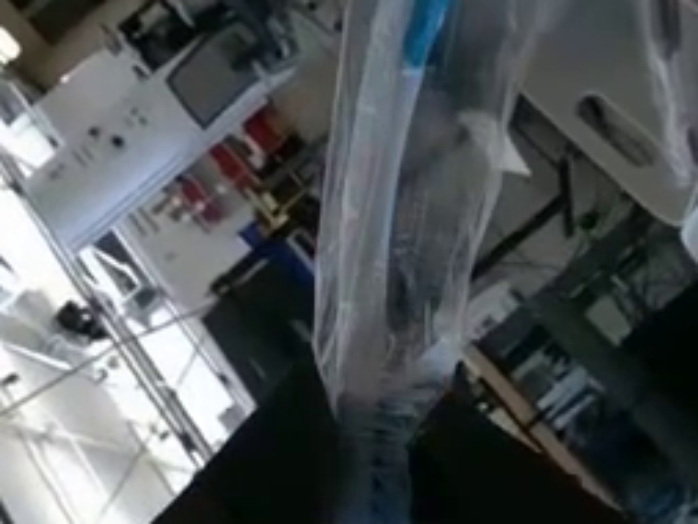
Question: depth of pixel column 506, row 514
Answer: 0.071 m

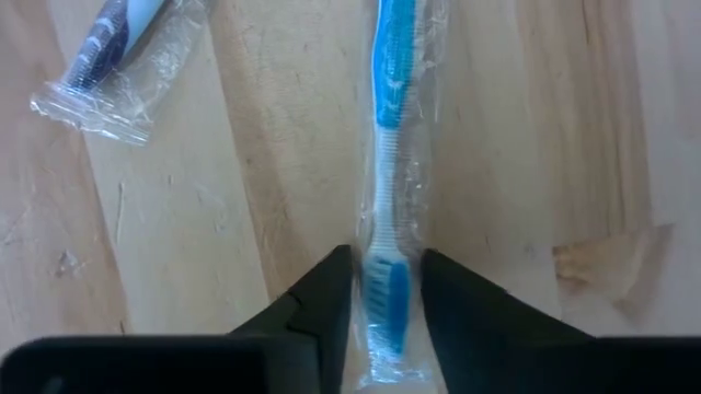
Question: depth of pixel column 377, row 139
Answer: 0.099 m

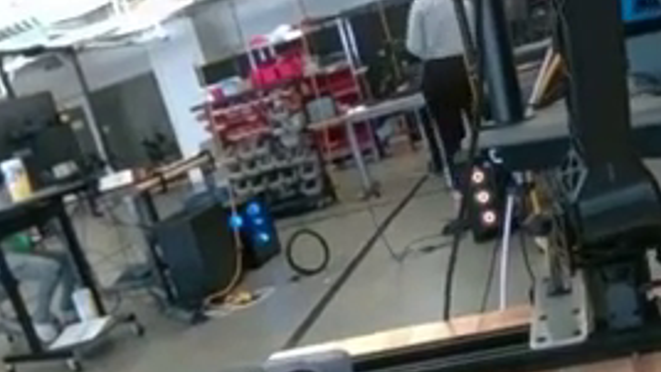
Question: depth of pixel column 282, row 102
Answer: 5.320 m

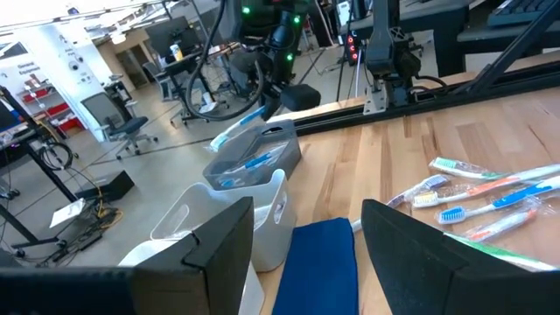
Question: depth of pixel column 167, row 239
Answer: 0.391 m

